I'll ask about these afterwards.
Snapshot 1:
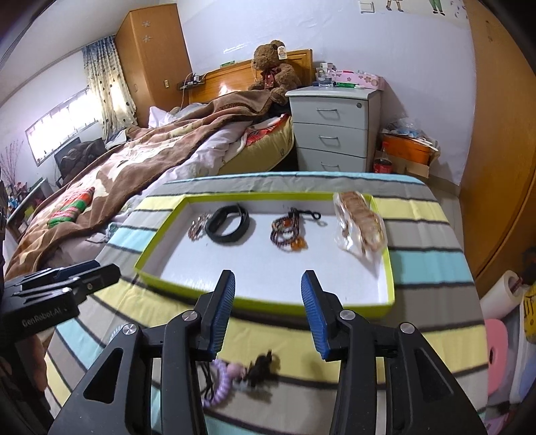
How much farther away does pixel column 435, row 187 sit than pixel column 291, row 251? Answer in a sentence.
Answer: Relative to the camera, pixel column 435, row 187 is deeper than pixel column 291, row 251 by 75.9 centimeters.
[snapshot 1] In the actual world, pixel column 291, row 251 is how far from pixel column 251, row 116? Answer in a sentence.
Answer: distance from pixel column 291, row 251 to pixel column 251, row 116 is roughly 88.8 centimeters
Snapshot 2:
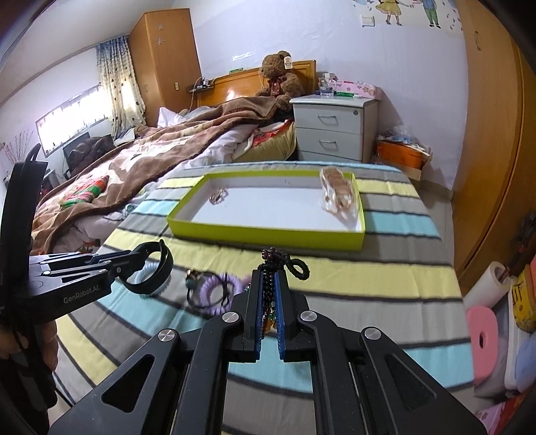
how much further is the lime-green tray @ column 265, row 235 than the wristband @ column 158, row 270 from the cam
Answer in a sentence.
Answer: Taking the wristband @ column 158, row 270 as the reference, the lime-green tray @ column 265, row 235 is farther away by 7.8 centimeters.
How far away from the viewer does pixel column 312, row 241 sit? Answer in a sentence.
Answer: Along the camera's viewing axis, pixel column 312, row 241 is 23.8 centimeters out.
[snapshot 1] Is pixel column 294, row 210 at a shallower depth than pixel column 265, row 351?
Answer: No.
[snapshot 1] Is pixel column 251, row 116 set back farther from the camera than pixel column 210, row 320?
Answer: Yes.
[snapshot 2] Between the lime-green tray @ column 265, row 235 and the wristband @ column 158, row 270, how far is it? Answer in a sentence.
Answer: The direct distance between the wristband @ column 158, row 270 and the lime-green tray @ column 265, row 235 works out to 13.1 centimeters.
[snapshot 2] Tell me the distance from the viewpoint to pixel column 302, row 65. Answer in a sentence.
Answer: Measured from the camera, pixel column 302, row 65 is 110.1 centimeters away.
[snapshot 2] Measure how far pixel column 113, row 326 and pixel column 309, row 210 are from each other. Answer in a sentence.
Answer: In the real scene, pixel column 113, row 326 and pixel column 309, row 210 are separated by 32.3 centimeters, point to point.
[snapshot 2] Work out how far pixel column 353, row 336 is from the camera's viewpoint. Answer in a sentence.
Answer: The camera is separated from pixel column 353, row 336 by 6.9 centimeters.
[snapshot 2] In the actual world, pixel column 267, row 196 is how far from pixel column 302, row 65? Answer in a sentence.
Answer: A string stretched from pixel column 267, row 196 to pixel column 302, row 65 would measure 131.6 centimeters.
